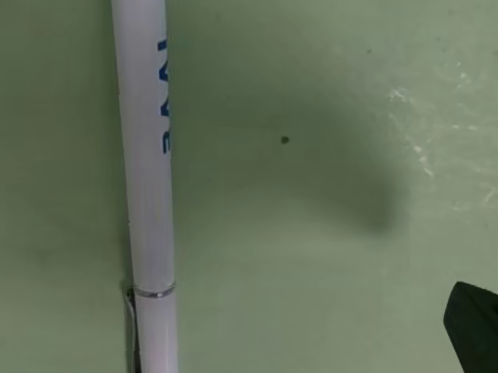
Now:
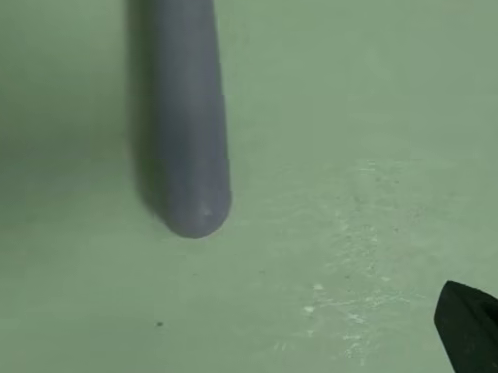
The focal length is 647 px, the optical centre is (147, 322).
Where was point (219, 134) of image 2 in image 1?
out of view
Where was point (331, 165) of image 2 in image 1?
out of view
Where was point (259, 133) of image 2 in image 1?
out of view
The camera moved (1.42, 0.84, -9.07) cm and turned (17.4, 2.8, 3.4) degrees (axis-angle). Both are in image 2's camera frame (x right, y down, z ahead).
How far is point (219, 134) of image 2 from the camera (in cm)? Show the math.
Match in image 1: out of view, so can't triangulate
Estimated depth ≈ 19.8 cm
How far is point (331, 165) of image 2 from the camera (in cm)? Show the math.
Match in image 1: out of view, so can't triangulate
Estimated depth ≈ 21.9 cm
